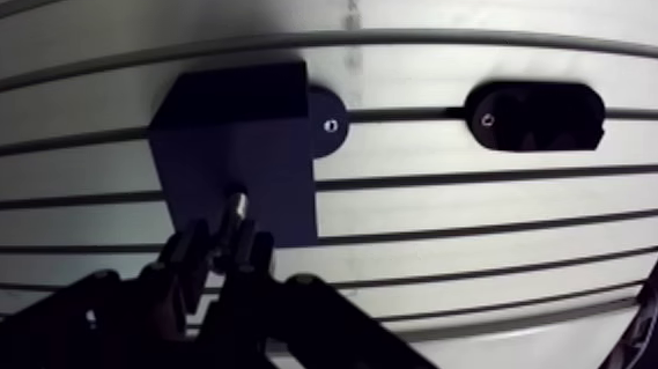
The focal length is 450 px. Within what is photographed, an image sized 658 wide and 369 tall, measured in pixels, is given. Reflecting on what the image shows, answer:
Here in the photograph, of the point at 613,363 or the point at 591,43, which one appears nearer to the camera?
the point at 591,43

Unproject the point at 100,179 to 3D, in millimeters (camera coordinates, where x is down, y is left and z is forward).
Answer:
(-4, 160, 282)

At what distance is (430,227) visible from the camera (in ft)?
1.053

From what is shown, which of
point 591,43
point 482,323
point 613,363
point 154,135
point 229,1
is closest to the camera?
point 154,135

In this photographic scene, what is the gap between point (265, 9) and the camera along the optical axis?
0.225 metres

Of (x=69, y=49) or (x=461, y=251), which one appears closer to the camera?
(x=69, y=49)

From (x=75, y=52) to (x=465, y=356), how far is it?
0.430 meters

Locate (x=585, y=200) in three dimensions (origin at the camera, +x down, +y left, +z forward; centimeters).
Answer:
(1.2, -20.8, 31.6)

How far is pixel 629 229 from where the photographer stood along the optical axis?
0.339 m

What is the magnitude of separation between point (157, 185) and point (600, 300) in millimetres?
441

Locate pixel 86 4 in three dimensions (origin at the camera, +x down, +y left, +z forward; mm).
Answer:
(-105, 137, 211)

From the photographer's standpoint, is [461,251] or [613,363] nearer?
[461,251]

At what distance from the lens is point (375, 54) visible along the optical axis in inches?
9.60

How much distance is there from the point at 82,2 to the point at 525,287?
410 mm

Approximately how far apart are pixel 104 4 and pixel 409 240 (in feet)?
0.862

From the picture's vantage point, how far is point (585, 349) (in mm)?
430

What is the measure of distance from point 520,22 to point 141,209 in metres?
0.282

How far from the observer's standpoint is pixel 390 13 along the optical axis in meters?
0.229

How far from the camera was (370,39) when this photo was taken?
0.243 meters

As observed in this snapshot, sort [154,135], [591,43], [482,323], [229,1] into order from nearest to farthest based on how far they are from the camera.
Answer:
[154,135] < [229,1] < [591,43] < [482,323]

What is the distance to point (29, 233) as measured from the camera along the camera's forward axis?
30.7cm

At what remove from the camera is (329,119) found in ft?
0.839

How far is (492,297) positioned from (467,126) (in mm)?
187
